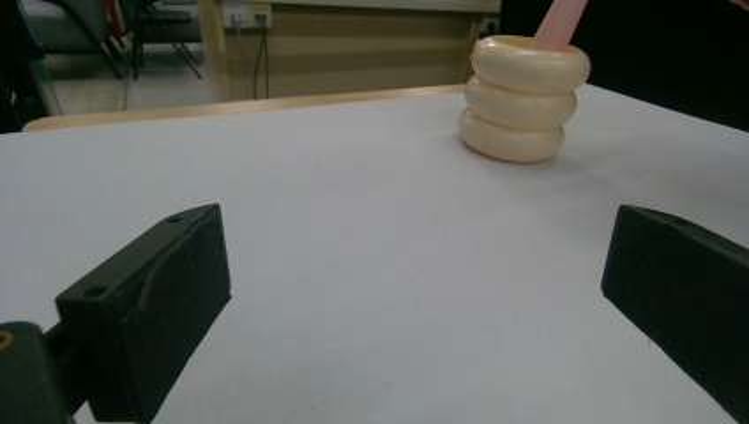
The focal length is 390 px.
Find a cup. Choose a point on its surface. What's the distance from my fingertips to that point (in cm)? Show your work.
Where the fingertips would meet: pixel (408, 219), depth ≈ 11.2 cm
Cup: pixel (522, 101), depth ≈ 33.1 cm
Ahead = object depth - fingertip depth = 33.1 - 11.2 = 21.9 cm
Right of the fingertips ≈ 11.8 cm
Down from the fingertips ≈ -9.8 cm
Straight-line distance = √(ahead² + right² + down²) = √(21.9² + 11.8² + (-9.8)²) = 26.7 cm
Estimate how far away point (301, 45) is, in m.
1.51
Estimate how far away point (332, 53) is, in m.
1.57
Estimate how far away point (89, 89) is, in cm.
254.9
